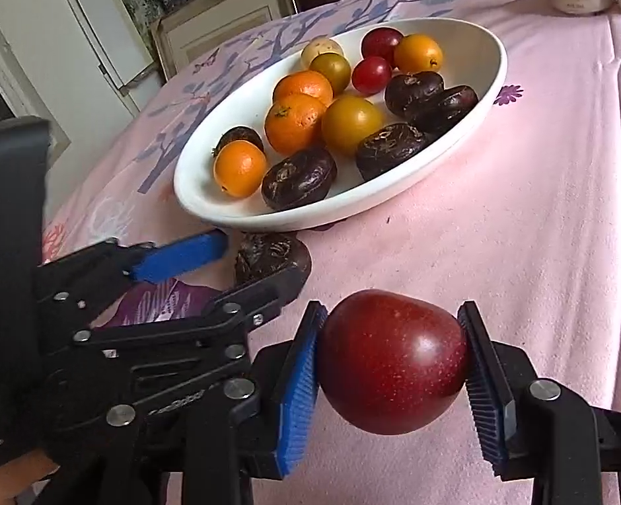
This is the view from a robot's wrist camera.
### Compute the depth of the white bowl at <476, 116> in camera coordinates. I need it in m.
0.184 m

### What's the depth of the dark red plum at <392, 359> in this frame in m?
0.092 m

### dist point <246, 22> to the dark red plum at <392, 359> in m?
1.376 m

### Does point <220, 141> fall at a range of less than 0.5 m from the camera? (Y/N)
Y

